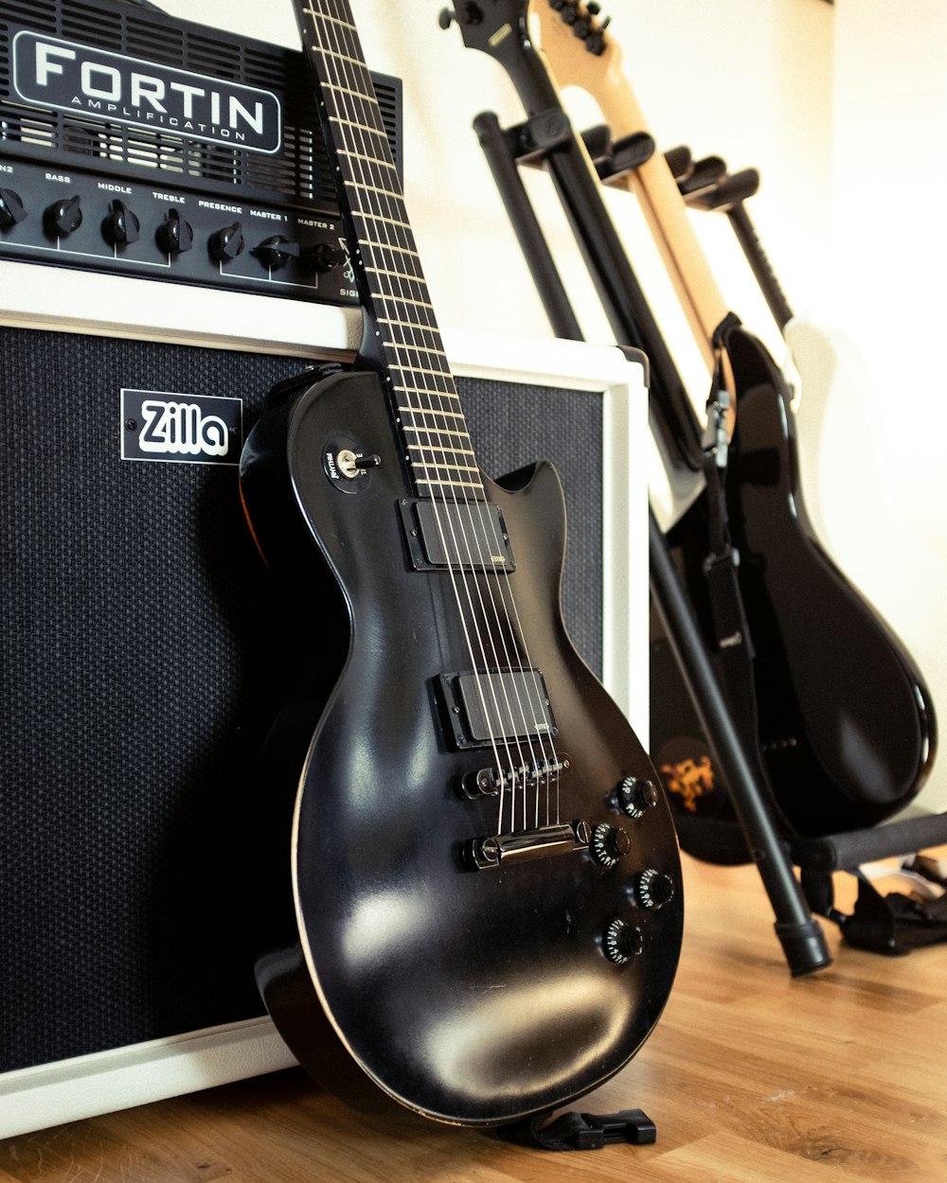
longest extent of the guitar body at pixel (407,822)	18 inches
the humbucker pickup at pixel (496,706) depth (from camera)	46 inches
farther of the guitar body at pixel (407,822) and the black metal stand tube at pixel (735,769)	the black metal stand tube
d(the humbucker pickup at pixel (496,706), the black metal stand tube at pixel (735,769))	17 inches
